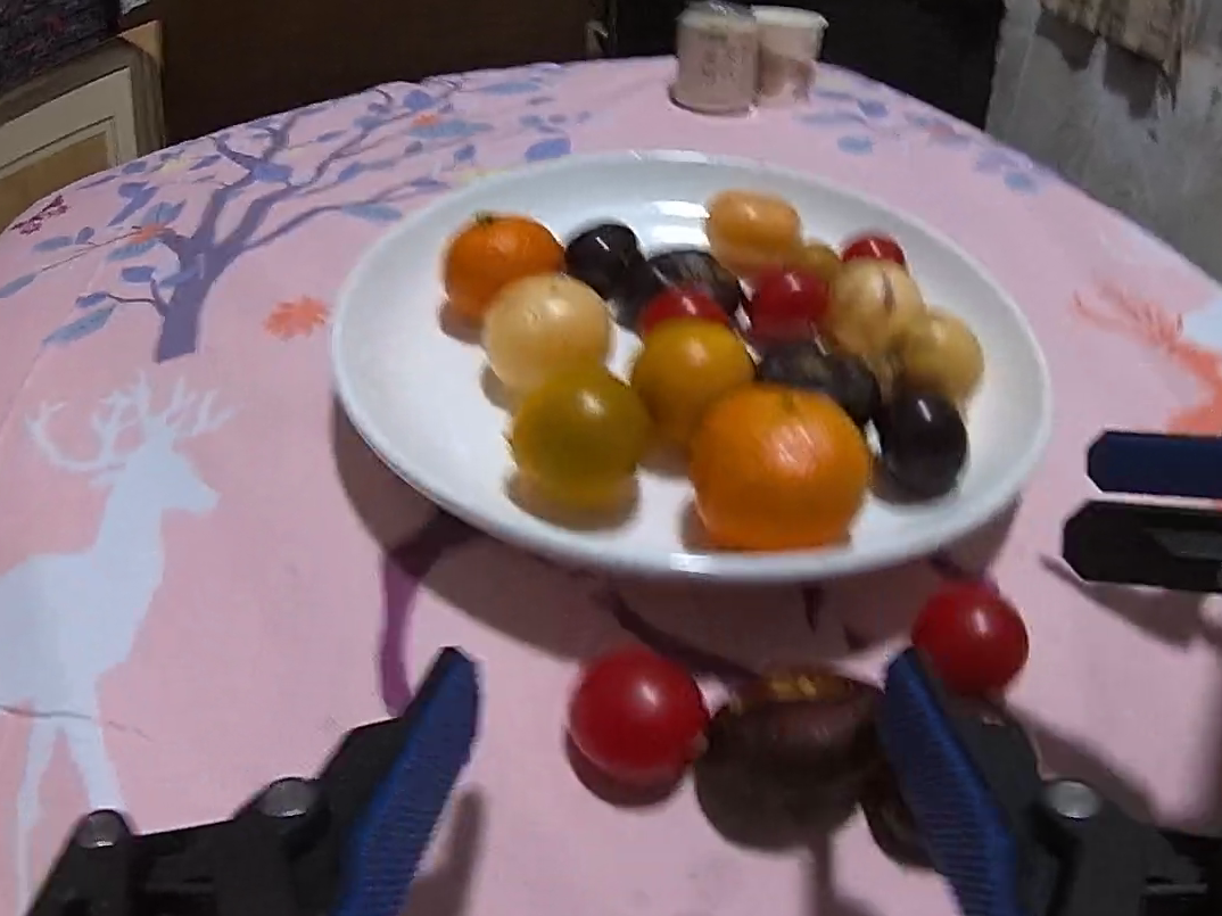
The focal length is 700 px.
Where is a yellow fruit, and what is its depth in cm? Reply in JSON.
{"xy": [546, 327], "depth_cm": 21.2}
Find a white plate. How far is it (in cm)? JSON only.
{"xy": [406, 384], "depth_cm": 22.1}
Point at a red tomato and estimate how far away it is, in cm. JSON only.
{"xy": [969, 635], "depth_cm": 15.7}
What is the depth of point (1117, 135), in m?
1.262
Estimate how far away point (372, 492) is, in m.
0.205
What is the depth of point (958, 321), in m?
0.222
